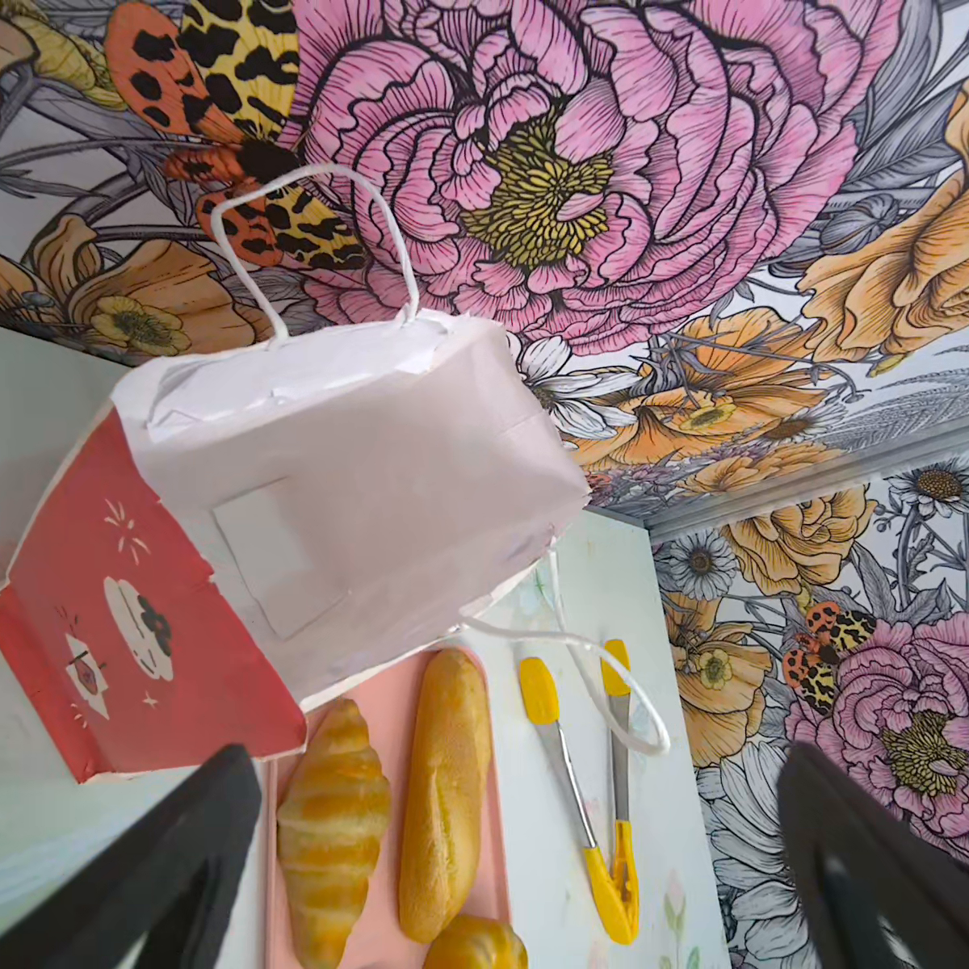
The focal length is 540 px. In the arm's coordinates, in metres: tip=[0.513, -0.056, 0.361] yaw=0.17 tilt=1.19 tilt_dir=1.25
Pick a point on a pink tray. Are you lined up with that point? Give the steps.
Pink tray: at (387, 698)
Going straight down, the gripper lands at: (34, 780)
Error right in the image ≈ 0.221 m
Error up in the image ≈ 0.057 m
Image right, in the arm's axes = (cos(yaw), sin(yaw)) = (cos(0.17), sin(0.17)) = (0.986, 0.169)
Image up, in the arm's axes = (-sin(yaw), cos(yaw)) = (-0.169, 0.986)
Move = error right * image right + error up * image up = 0.221 * (0.986, 0.169) + 0.057 * (-0.169, 0.986) = (0.208, 0.094) m
New position = tip + move = (0.513, -0.056) + (0.208, 0.094) = (0.721, 0.038) m
Distance to move = sqrt(0.208^2 + 0.094^2) = 0.228 m
Lined up (within 0.02 m)? 0.228 >= 0.02, so no
